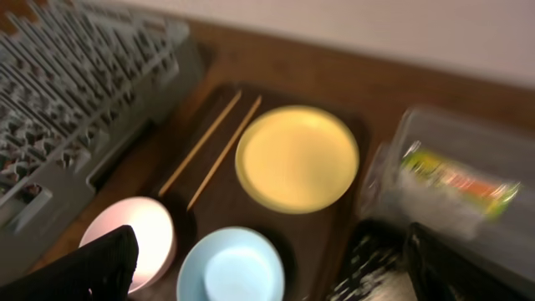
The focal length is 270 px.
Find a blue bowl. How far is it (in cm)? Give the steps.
Pixel: (231, 270)
Edges: (183, 264), (281, 264)
Span in pixels = 281 - 183 = 98 px
True span ≈ 11.5 cm
Depth = focal length × true span / span in pixels = 270 × 11.5 / 98 = 31.7 cm
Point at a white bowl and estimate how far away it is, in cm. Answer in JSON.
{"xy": [138, 212], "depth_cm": 37.1}
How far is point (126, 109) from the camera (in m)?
0.43
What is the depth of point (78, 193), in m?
0.40
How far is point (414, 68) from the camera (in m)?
0.54
